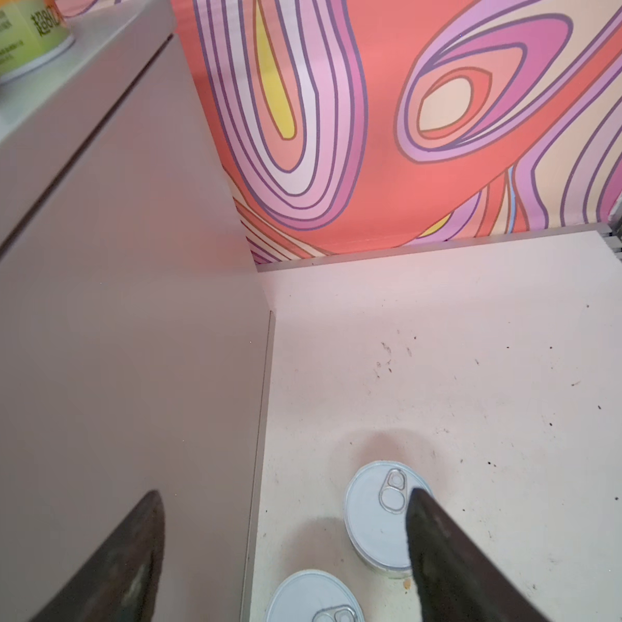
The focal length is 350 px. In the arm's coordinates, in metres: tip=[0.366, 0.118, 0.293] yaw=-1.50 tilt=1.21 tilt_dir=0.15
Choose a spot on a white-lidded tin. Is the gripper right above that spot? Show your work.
White-lidded tin: at (380, 517)
Going straight down, the gripper lands at: (342, 595)
Error right in the picture ≈ 0.036 m
Error up in the picture ≈ 0.046 m
Picture right, in the arm's axes = (cos(yaw), sin(yaw)) = (cos(-1.50), sin(-1.50)) = (0.071, -0.997)
Picture up, in the arm's axes = (-sin(yaw), cos(yaw)) = (0.997, 0.071)
Move = error right × picture right + error up × picture up = 0.036 × (0.071, -0.997) + 0.046 × (0.997, 0.071) = (0.048, -0.033) m
Goal = tip + move = (0.366, 0.118) + (0.048, -0.033) = (0.414, 0.085) m
Distance to move = √(0.048² + (-0.033)²) = 0.058 m
Lined up (within 0.02 m)? 0.058 ≥ 0.02, so no
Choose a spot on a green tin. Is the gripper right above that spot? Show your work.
Green tin: at (6, 32)
Going straight down, the gripper lands at: (342, 595)
Error right in the picture ≈ -0.107 m
Error up in the picture ≈ 0.174 m
Picture right, in the arm's axes = (cos(yaw), sin(yaw)) = (cos(-1.50), sin(-1.50)) = (0.071, -0.997)
Picture up, in the arm's axes = (-sin(yaw), cos(yaw)) = (0.997, 0.071)
Move = error right × picture right + error up × picture up = -0.107 × (0.071, -0.997) + 0.174 × (0.997, 0.071) = (0.166, 0.119) m
Goal = tip + move = (0.366, 0.118) + (0.166, 0.119) = (0.532, 0.237) m
Distance to move = √(0.166² + 0.119²) = 0.204 m
Lined up (within 0.02 m)? 0.204 ≥ 0.02, so no
